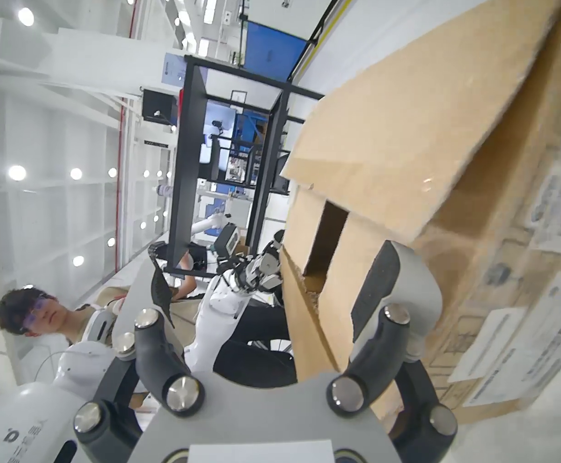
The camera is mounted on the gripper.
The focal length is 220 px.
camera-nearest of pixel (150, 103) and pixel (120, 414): pixel (120, 414)
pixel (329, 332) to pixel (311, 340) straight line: 0.031 m
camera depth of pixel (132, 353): 0.073 m
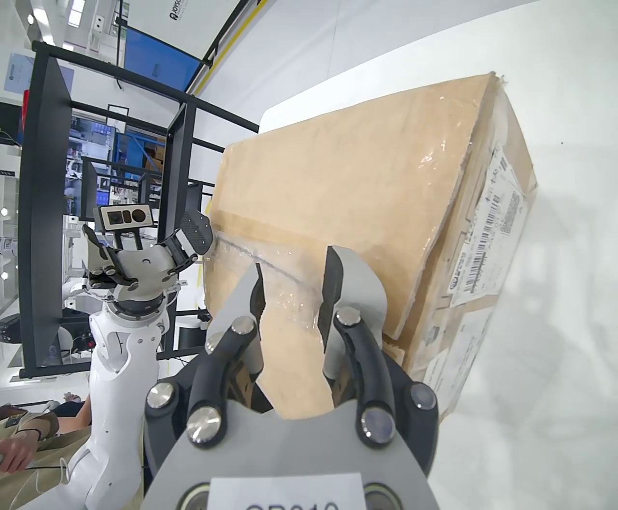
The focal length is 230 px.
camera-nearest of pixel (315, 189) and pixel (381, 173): pixel (381, 173)
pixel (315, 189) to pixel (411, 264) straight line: 0.090 m
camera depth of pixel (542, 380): 0.175 m
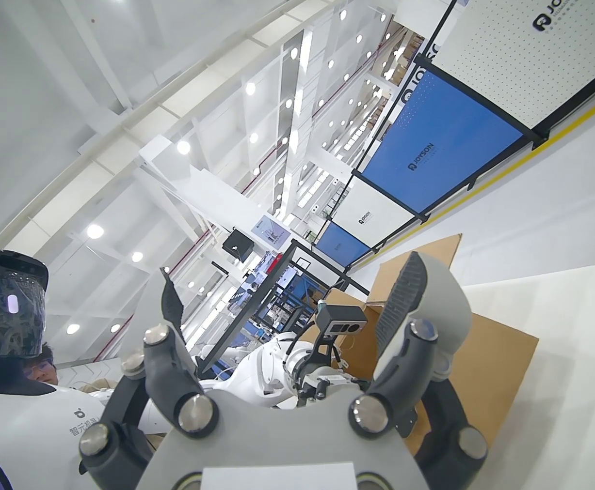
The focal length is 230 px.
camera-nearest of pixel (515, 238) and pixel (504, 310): pixel (504, 310)
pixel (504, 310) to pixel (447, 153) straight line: 2.365 m
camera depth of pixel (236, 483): 0.045 m
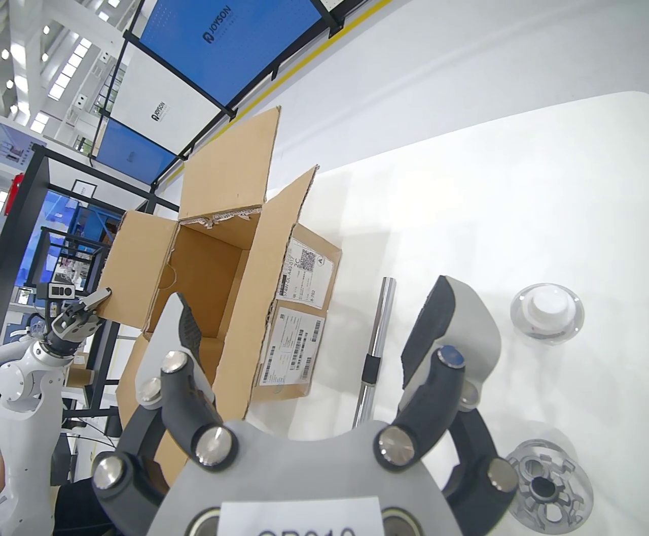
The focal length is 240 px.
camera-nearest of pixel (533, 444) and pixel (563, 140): pixel (533, 444)
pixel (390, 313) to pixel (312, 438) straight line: 0.207 m
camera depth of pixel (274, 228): 0.243 m
